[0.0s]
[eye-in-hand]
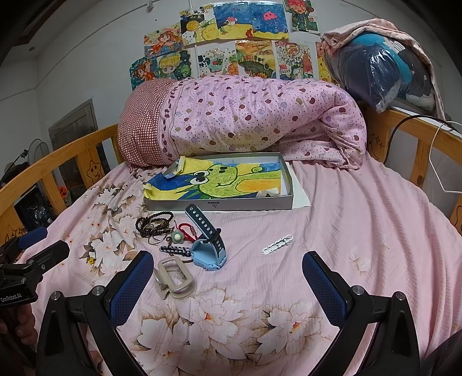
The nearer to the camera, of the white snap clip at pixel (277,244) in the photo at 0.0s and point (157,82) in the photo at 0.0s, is the white snap clip at pixel (277,244) in the photo at 0.0s.
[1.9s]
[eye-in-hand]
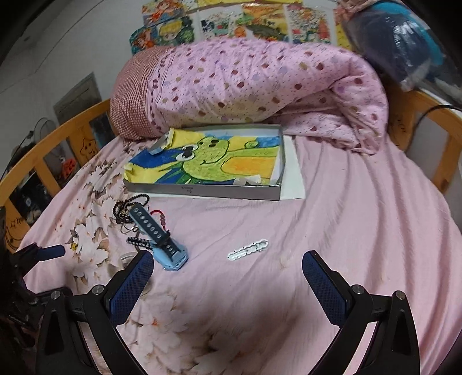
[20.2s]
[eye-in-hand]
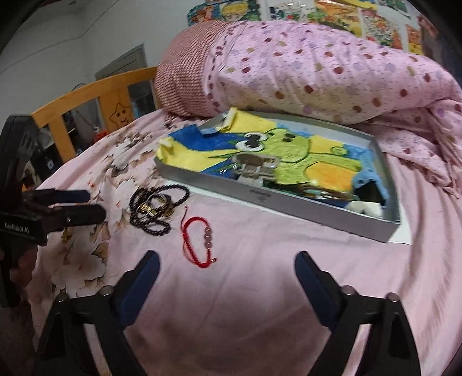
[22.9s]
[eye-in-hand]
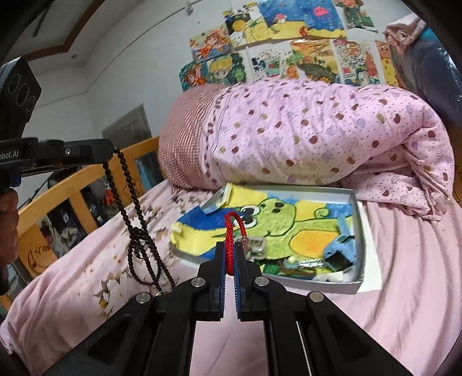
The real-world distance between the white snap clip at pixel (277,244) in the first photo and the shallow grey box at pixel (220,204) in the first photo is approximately 14.7 cm.
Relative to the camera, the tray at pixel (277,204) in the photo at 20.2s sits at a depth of 19.0 cm.
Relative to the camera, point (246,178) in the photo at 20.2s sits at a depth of 22.4 cm.
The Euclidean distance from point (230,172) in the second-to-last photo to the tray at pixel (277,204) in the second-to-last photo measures 9.8 cm.
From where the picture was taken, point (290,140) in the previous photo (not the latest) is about 33.6 cm away.
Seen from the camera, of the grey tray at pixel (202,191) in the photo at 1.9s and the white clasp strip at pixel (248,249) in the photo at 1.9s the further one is the grey tray.
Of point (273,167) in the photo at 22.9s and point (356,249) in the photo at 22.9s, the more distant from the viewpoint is point (273,167) in the photo at 22.9s.
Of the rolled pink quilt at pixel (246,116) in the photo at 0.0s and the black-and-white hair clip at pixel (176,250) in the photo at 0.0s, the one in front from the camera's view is the black-and-white hair clip.
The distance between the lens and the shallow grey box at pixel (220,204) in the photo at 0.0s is 36.5 cm.
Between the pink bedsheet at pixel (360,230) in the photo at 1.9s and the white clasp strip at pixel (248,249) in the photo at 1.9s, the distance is 16.7 cm.
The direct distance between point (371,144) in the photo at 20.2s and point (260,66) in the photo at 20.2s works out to 27.2 cm.
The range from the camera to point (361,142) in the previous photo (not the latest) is 29.2 cm.
